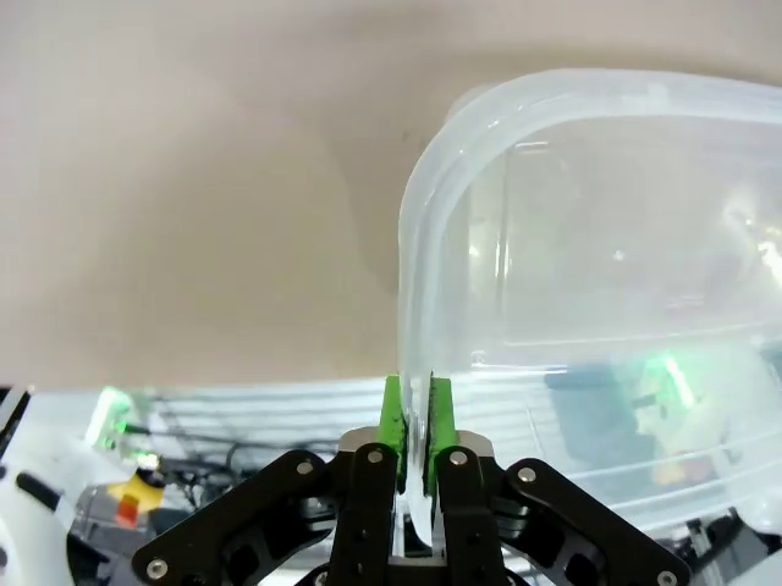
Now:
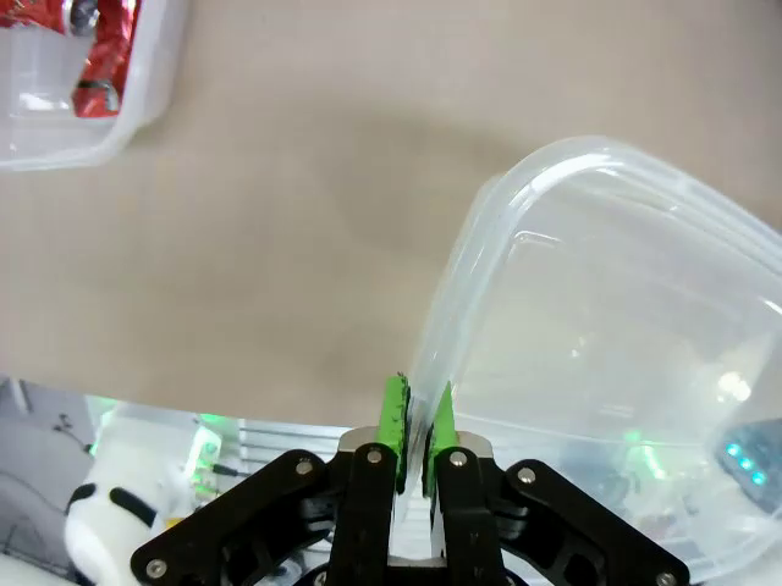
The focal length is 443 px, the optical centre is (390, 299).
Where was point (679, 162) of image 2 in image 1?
out of view
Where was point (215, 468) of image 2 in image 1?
[127, 429]
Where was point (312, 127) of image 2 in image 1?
out of view
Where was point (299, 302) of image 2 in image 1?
[15, 252]
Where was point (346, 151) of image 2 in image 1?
out of view
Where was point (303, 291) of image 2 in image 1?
[11, 239]
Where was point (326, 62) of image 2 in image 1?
out of view
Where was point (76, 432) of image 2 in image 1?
hidden
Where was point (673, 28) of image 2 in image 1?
out of view
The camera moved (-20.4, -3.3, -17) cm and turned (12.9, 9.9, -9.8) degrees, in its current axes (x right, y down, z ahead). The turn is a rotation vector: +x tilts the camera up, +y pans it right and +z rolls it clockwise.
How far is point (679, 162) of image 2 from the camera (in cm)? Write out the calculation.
In image 1: out of view, so can't triangulate
Depth ≈ 31.9 cm
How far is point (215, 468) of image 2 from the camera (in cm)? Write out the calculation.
In image 1: (127, 429)
Lens distortion: too large to triangulate
Depth ≈ 54.8 cm
